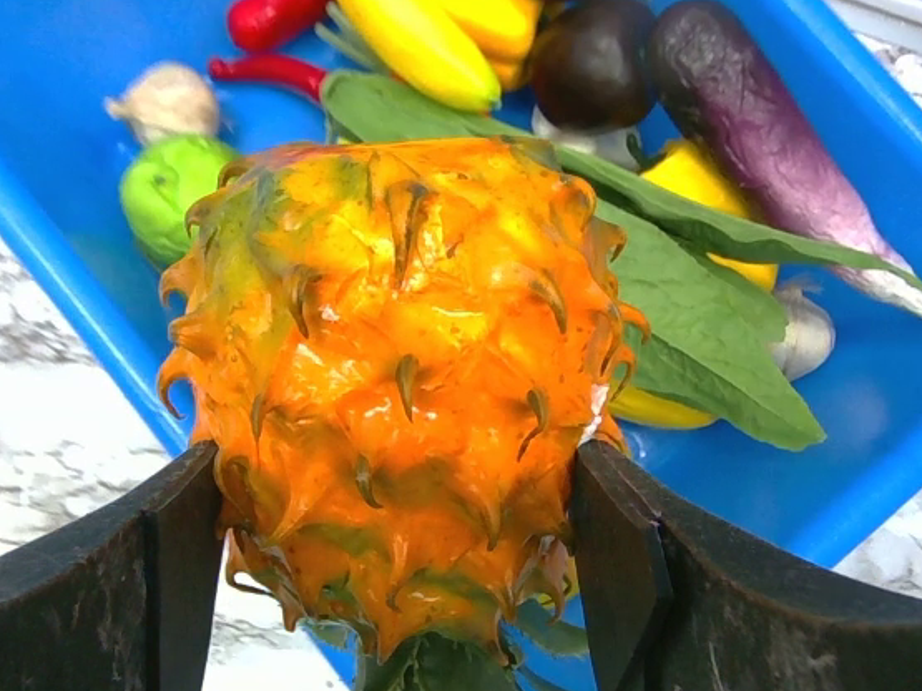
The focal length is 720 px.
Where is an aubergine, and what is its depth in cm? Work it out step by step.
Position in the image: (590, 85)
Opposite edges: (527, 64), (645, 62)
Apparent size = √((645 − 527)² + (64 − 62)²) = 118 px
True size ≈ 5.3 cm
Distance from the camera = focal length × true size / apparent size = 720 × 5.3 / 118 = 32.3 cm
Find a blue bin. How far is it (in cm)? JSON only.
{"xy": [14, 40], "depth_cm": 29.9}
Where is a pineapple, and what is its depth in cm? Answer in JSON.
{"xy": [399, 356], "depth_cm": 11.3}
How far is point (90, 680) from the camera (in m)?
0.083
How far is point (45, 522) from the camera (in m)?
0.369
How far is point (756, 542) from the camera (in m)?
0.091
